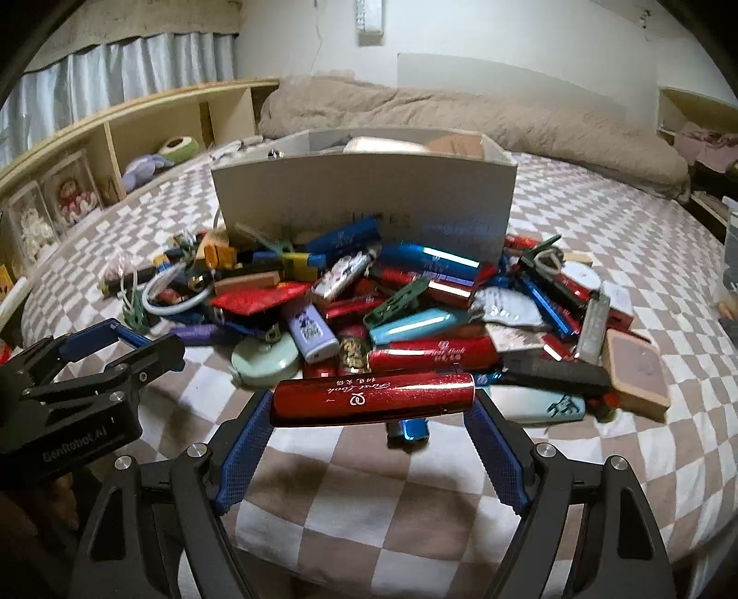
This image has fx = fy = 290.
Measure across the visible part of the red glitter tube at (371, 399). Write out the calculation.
Actual span ~ 1.9 cm
Opposite edges: (370, 375), (373, 423)
Apparent span = sqrt((373 - 370)**2 + (423 - 375)**2) = 48 px
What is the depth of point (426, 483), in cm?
12.4
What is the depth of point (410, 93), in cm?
89.1
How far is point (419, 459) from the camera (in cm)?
13.4
